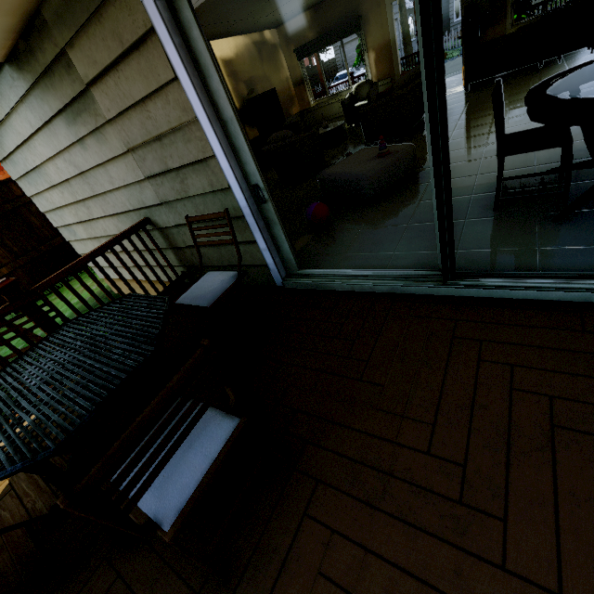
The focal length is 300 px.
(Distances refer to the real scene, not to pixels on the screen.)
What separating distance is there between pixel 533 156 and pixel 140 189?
13.4ft

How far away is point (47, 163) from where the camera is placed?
351 cm

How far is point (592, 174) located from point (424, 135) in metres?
3.12

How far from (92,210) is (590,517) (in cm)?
483

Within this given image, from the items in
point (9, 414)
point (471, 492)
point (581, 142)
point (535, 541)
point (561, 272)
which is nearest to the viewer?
point (535, 541)

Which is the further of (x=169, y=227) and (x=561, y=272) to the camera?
(x=169, y=227)

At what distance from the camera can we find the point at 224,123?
2.12 metres

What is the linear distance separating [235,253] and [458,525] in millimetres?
2513

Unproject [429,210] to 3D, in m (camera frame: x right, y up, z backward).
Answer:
(1.35, 0.88, -3.03)

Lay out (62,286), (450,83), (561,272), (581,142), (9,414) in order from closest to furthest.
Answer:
(9,414) < (561,272) < (581,142) < (62,286) < (450,83)

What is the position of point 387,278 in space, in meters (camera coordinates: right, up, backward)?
(0.70, 0.14, -2.29)

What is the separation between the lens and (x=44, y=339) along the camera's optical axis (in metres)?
1.90

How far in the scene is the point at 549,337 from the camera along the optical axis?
1541 millimetres

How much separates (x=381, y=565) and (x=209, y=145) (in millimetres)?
2559

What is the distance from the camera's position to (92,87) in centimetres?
238

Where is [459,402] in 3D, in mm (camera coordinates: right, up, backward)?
(792, -512, -1443)

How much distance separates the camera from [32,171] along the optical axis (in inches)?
151

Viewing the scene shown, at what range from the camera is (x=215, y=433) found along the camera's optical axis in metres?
1.17

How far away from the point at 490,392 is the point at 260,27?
31.5 feet

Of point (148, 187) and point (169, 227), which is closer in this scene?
point (148, 187)

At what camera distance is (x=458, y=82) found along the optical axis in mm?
7816

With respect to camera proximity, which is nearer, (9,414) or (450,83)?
(9,414)

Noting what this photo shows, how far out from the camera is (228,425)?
1187mm
